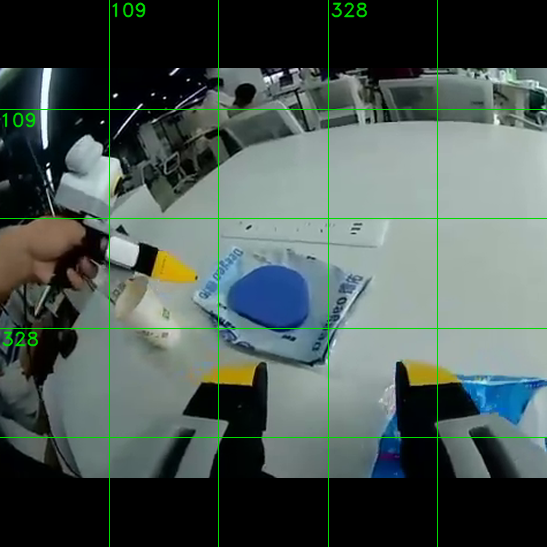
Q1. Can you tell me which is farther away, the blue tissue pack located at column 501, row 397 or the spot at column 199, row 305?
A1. The spot at column 199, row 305.

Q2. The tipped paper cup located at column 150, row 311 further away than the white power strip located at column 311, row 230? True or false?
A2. False.

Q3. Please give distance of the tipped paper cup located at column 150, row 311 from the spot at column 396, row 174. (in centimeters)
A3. About 45.3 centimeters.

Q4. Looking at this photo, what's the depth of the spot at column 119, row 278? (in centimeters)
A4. About 22.5 centimeters.

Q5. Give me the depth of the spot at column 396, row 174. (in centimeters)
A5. About 37.7 centimeters.

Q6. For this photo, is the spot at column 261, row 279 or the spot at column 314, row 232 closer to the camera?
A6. The spot at column 261, row 279.

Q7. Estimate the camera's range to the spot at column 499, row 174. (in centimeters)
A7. About 26.3 centimeters.

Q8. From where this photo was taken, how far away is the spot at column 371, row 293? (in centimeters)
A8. About 24.0 centimeters.

